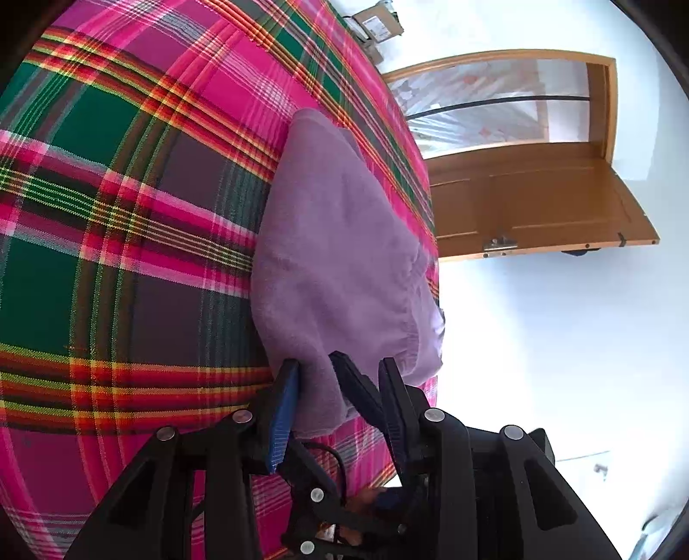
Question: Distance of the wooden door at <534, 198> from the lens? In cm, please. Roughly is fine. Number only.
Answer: 117

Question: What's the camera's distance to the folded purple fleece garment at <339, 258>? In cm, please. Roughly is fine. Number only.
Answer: 18

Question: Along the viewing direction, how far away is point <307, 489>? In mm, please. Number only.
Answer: 101

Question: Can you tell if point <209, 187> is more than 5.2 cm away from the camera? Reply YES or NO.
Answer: YES

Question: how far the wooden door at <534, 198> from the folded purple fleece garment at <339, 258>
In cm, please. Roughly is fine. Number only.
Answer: 159

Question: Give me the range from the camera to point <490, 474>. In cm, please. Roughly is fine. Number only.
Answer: 6

